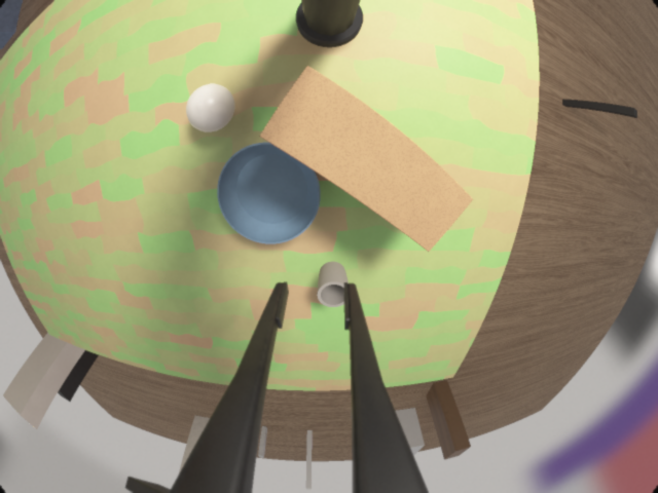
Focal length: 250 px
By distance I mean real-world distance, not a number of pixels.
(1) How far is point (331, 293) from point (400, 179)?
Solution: 10 inches
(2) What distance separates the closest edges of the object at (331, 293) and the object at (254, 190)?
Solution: 3 inches
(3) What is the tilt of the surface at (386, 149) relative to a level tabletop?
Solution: 0 deg
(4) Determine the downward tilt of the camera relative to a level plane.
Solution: 63 deg
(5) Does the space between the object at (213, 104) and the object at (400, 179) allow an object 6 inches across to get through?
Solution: no
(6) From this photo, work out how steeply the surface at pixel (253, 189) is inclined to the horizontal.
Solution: 0 deg
